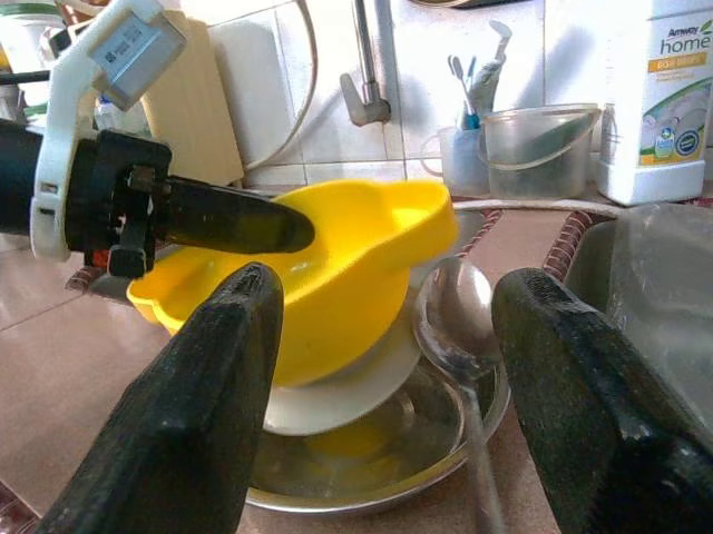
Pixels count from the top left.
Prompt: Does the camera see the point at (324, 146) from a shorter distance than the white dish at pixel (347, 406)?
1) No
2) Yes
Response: 1

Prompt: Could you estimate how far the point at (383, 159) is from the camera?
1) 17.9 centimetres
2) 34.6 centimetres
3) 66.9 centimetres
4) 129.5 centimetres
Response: 3

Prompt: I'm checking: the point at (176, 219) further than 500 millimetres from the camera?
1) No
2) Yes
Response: 1

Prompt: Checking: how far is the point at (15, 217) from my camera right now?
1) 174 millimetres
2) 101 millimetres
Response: 1

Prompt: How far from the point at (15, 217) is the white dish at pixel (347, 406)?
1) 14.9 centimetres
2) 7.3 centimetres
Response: 1

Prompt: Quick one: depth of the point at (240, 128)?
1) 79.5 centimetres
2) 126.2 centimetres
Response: 1

